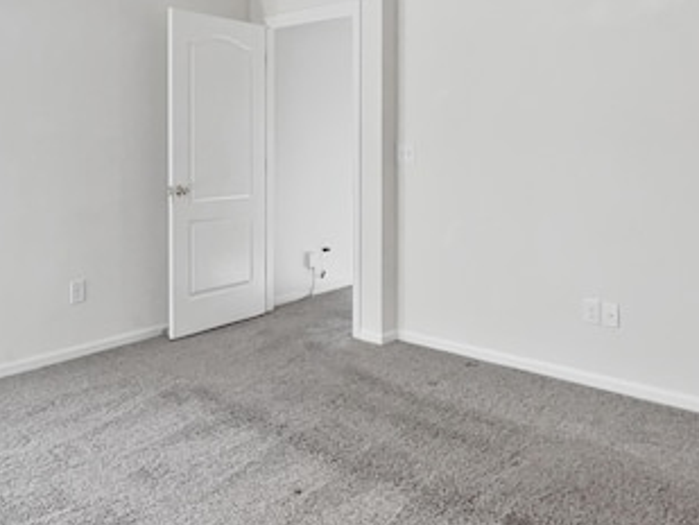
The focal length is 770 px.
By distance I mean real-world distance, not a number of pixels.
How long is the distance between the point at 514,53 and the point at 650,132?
2.81 ft

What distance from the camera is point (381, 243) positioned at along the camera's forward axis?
4716 millimetres

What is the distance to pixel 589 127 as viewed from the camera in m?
3.99

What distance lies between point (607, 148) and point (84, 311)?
2.97 meters

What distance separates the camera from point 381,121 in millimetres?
4685

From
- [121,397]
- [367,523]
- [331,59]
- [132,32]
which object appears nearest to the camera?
[367,523]

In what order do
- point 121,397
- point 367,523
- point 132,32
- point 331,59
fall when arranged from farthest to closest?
point 331,59 → point 132,32 → point 121,397 → point 367,523

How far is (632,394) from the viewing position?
154 inches

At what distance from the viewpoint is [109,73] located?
14.6 ft

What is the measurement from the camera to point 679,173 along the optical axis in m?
3.71

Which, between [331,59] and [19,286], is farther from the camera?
[331,59]

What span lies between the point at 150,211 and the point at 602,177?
2.62m

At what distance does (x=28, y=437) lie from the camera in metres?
3.13

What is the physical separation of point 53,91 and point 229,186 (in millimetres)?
1319

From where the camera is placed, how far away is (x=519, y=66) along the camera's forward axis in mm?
4226

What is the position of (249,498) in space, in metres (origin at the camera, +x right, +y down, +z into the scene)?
(-0.35, 0.84, 2.64)

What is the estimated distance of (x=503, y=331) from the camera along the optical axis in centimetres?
441

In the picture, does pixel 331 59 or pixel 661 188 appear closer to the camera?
pixel 661 188

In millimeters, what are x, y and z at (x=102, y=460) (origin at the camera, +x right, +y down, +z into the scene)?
(-980, 787, 2927)

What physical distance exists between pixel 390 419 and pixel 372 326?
1.37 metres

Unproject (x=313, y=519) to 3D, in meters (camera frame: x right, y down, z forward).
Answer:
(-0.12, 0.86, 2.50)

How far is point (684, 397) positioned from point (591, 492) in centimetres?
120
